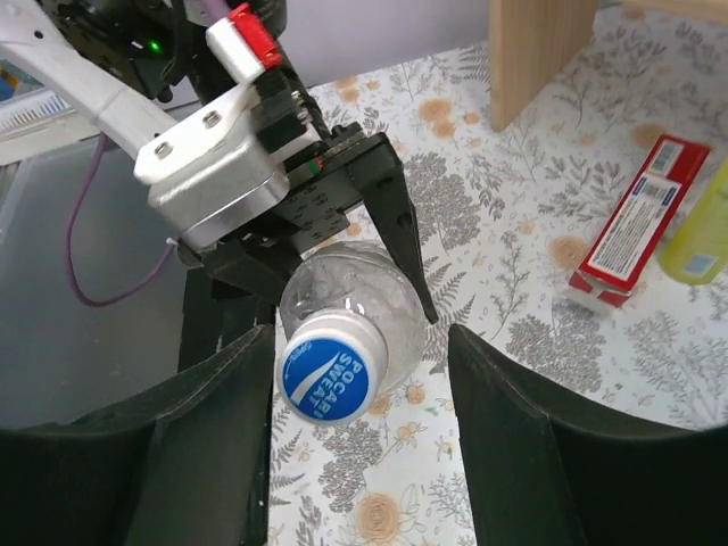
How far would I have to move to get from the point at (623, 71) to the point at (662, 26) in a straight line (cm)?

9.2

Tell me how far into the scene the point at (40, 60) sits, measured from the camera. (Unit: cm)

38.5

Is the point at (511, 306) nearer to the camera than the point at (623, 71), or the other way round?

point at (511, 306)

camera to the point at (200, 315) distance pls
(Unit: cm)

56.1

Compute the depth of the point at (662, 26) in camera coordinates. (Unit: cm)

58.3

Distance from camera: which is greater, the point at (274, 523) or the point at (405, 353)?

point at (274, 523)

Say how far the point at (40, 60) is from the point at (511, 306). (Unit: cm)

49.2

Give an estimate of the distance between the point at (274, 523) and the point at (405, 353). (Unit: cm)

34.7

